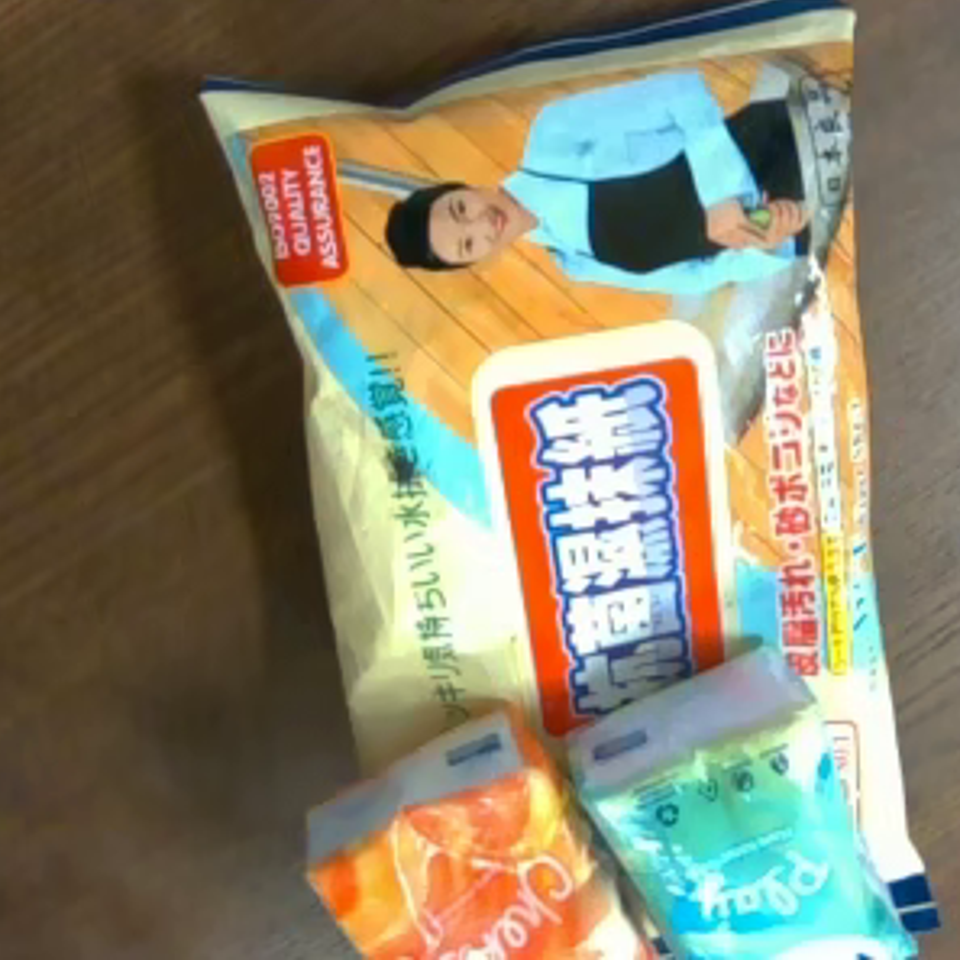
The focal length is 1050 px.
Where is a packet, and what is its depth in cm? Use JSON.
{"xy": [560, 237], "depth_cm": 20.6}
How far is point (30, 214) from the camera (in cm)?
23.4
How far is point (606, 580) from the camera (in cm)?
22.7
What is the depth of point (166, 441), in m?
0.245
